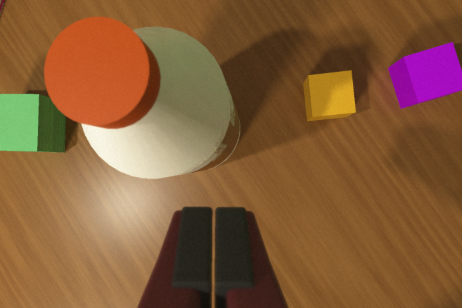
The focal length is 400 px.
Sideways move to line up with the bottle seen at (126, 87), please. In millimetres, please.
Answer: 24 mm left to line up with the bottle seen at (126, 87).
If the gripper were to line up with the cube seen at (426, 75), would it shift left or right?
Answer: Going by the photo, right.
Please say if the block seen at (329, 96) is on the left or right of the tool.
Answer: Easy: right.
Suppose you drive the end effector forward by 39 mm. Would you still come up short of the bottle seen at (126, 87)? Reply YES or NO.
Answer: NO.
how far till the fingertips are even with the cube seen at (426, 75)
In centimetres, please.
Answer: It's 16.5 cm.
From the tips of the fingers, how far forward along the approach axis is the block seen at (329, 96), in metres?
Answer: 0.168 m forward.
